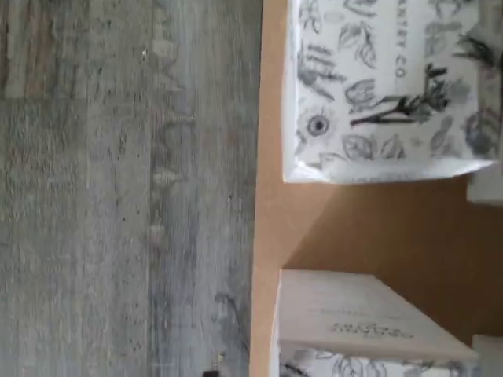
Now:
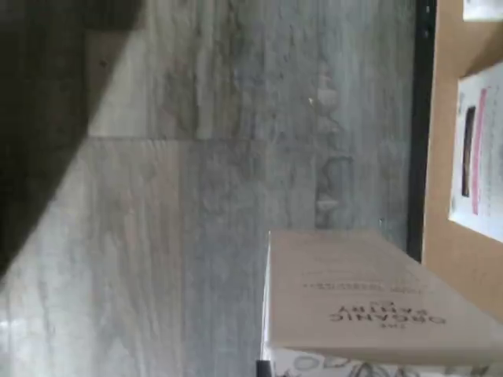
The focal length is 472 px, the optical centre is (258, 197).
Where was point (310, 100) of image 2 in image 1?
[144, 52]
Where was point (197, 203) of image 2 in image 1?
[3, 175]
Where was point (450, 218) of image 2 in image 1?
[286, 180]
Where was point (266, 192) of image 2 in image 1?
[89, 162]
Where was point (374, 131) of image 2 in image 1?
[219, 91]
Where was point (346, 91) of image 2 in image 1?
[186, 43]
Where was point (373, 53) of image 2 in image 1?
[217, 0]
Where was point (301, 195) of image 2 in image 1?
[132, 167]
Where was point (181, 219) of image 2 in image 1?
out of view
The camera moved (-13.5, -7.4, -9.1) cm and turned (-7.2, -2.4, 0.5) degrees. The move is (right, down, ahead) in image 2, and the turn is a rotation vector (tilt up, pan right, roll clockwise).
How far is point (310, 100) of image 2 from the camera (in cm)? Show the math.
In image 1: (144, 52)
Lens distortion: small
With the camera's turn undone = (144, 52) rotated by (7.2, 2.4, -0.5) degrees = (158, -13)
Disparity in x = 158 - 310 = -152 px
Pixels from centre = 158 - 258 = -100 px
Depth = (focal length * move right - pixels from centre * move ahead) / disparity = (472 * (-13.5) - (-100) * (-9.1)) / (-152) = (-6372 - 910) / (-152) = -7282 / (-152) = 47.9 cm
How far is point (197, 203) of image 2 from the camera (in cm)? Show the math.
In image 1: (3, 175)
Lens distortion: small
With the camera's turn undone = (3, 175) rotated by (7.2, 2.4, -0.5) degrees = (24, 118)
Disparity in x = 24 - 197 = -173 px
Pixels from centre = 24 - 258 = -234 px
Depth = (focal length * move right - pixels from centre * move ahead) / disparity = (472 * (-13.5) - (-234) * (-9.1)) / (-173) = (-6372 - 2129.4) / (-173) = -8501.4 / (-173) = 49.1 cm
